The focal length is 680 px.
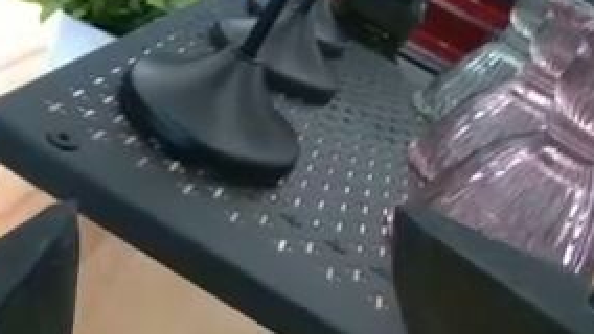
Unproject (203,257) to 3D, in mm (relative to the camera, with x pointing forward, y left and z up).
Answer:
(180, 25, -24)

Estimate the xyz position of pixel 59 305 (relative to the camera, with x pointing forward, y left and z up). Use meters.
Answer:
(0.089, 0.032, -0.019)

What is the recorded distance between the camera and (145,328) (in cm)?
34.2

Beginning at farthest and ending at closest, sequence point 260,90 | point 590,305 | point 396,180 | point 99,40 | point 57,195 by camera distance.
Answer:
1. point 99,40
2. point 396,180
3. point 260,90
4. point 57,195
5. point 590,305

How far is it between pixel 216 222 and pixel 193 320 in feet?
0.623

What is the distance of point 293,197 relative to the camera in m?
0.232

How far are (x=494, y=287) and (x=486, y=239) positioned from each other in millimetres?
15

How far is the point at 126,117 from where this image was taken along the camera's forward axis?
0.708ft

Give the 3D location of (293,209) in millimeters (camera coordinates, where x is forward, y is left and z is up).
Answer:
(224, 2, -14)

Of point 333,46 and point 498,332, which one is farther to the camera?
point 333,46

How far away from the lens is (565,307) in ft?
0.250

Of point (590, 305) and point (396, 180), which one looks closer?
point (590, 305)

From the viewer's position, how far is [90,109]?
0.679 ft

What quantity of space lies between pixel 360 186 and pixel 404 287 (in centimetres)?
16.4

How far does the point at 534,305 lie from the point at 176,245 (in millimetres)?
118

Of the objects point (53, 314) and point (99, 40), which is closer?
point (53, 314)

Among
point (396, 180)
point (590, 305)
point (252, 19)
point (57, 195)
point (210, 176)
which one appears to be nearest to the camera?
point (590, 305)

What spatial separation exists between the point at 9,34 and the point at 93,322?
30.2 cm

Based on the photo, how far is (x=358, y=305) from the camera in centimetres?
19.5

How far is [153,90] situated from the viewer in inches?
8.57

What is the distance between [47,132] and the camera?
184 mm

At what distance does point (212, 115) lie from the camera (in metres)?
0.219

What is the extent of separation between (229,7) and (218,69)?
0.550ft
